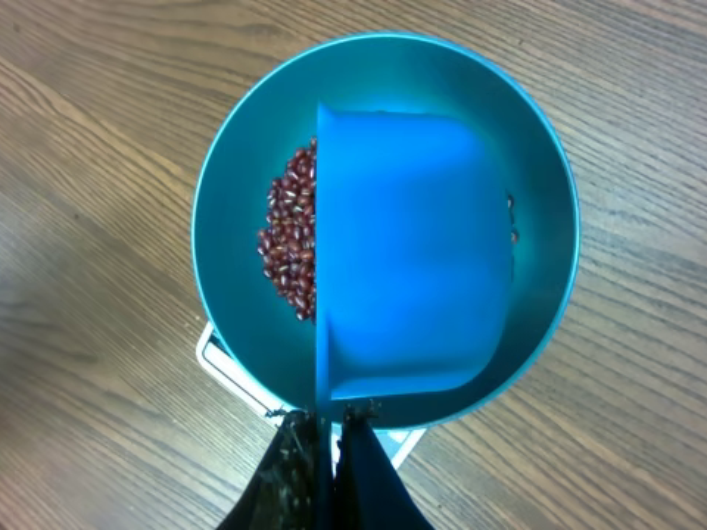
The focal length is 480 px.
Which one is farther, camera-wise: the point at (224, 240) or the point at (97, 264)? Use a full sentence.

When the point at (224, 240) and the point at (97, 264) are compared by camera distance, the farther is the point at (97, 264).

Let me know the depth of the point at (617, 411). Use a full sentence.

Seen from the camera, the point at (617, 411) lies at a depth of 10.6 inches.

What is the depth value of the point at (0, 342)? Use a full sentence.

The point at (0, 342) is at a depth of 15.4 inches.

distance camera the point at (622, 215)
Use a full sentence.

In this image, the depth of the point at (622, 215) is roughly 10.4 inches.

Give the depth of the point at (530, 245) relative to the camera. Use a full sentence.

The range from the camera to the point at (530, 245) is 8.5 inches.

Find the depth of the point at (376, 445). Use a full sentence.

The point at (376, 445) lies at roughly 3.0 inches from the camera.

